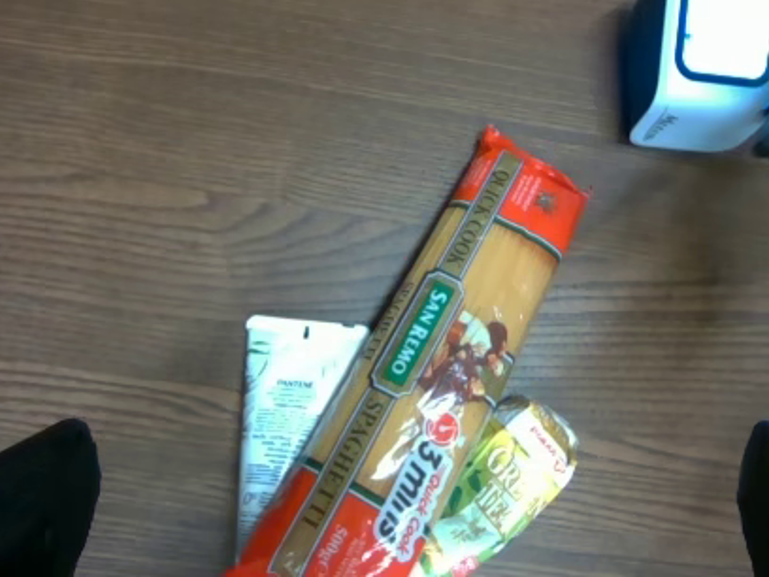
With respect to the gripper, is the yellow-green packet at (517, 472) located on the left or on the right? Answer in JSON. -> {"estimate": "right"}
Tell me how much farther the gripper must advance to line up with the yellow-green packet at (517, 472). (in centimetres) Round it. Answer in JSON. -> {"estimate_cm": 18}
